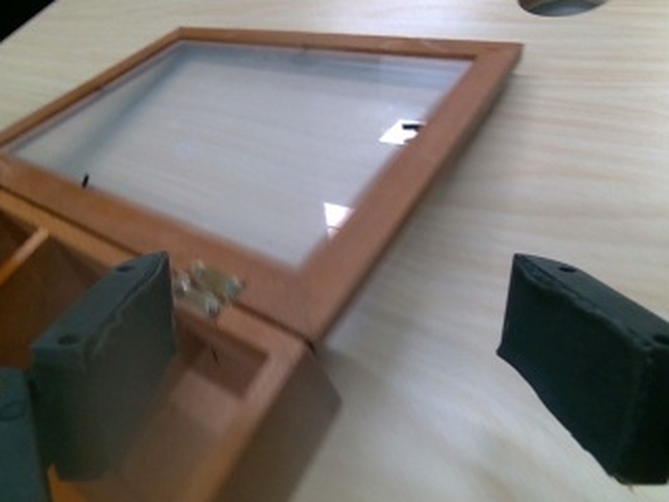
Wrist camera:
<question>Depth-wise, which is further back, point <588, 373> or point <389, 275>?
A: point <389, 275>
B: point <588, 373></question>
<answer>A: point <389, 275></answer>
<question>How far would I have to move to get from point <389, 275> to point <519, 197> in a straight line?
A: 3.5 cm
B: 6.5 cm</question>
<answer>B: 6.5 cm</answer>
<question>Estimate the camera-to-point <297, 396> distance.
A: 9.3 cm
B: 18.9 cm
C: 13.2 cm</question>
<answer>C: 13.2 cm</answer>
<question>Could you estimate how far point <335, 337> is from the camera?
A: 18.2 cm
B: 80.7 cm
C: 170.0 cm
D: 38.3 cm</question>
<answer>A: 18.2 cm</answer>
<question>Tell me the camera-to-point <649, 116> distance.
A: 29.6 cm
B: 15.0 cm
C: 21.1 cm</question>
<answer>C: 21.1 cm</answer>
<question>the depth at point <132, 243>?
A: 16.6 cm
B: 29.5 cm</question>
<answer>A: 16.6 cm</answer>
